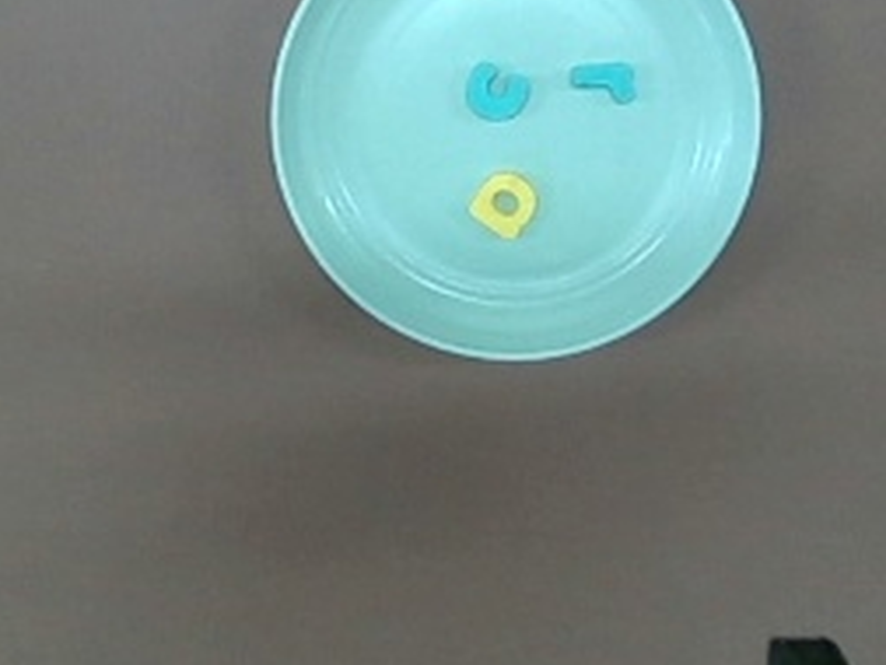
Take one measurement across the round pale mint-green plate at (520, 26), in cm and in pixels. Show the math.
Actual size ~ 19.6 cm
Edge pixels: (274, 119), (758, 119)
Size in the image = 758 - 274 = 484 px
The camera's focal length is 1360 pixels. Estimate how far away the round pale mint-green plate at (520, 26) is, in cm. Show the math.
Distance = focal length * actual size / size in the image = 1360 * 19.6 / 484 = 55.1 cm
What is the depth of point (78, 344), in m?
0.588
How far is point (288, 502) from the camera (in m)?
0.598
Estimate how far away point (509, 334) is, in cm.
56.8
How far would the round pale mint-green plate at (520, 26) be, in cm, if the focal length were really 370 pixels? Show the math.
Distance = focal length * actual size / size in the image = 370 * 19.6 / 484 = 15.0 cm
